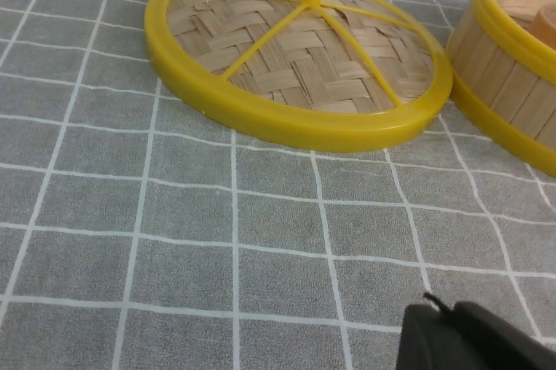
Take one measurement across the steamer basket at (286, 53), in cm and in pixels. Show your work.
Physical size ≈ 21.3 cm
Edges: (152, 63), (449, 63)
Size in pixels = 449 - 152 = 297 px
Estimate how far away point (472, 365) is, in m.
0.092
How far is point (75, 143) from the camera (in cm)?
30.3
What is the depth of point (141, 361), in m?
0.221
